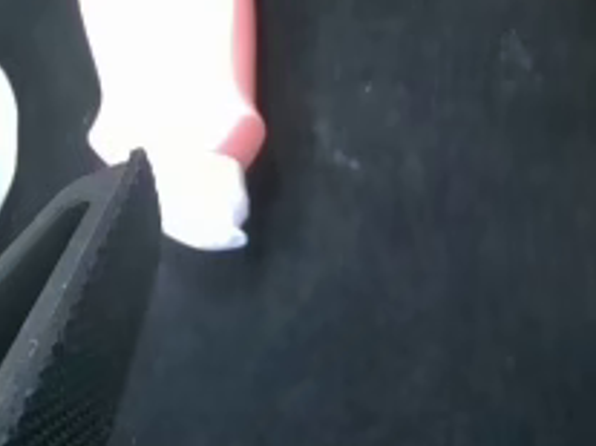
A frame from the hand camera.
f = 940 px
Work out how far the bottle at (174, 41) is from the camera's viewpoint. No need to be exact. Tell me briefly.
Somewhere near 28 cm.
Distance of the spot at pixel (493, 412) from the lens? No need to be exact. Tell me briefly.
Somewhere near 24 cm.
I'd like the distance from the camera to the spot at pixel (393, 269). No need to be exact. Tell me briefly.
Roughly 27 cm.
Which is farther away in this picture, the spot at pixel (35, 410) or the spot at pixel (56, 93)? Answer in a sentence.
The spot at pixel (56, 93) is the more distant one.
